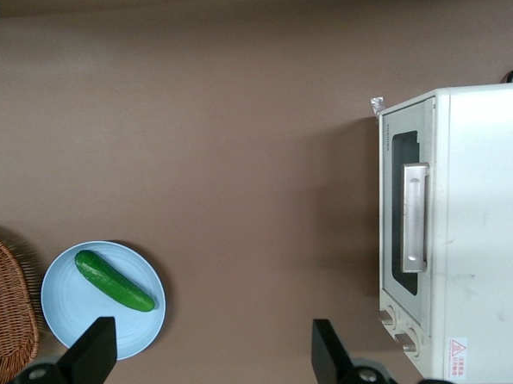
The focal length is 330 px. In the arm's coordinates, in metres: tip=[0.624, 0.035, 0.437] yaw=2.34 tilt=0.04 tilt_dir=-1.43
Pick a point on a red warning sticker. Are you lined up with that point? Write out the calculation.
Red warning sticker: pixel (459, 348)
Going straight down, the gripper lands at: (243, 208)
Offset right in the picture ≈ 0.261 m
Offset up in the picture ≈ -0.149 m
Picture right, in the arm's axes = (cos(yaw), sin(yaw)) = (cos(2.34), sin(2.34)) = (-0.696, 0.718)
Picture up, in the arm's axes = (-sin(yaw), cos(yaw)) = (-0.718, -0.696)
Move = offset right × picture right + offset up × picture up = 0.261 × (-0.696, 0.718) + (-0.149) × (-0.718, -0.696) = (-0.075, 0.291) m
Target = tip + move = (0.624, 0.035) + (-0.075, 0.291) = (0.549, 0.326) m
Distance to move = √((-0.075)² + 0.291²) = 0.301 m
Lined up (within 0.02 m)? 0.301 ≥ 0.02, so no
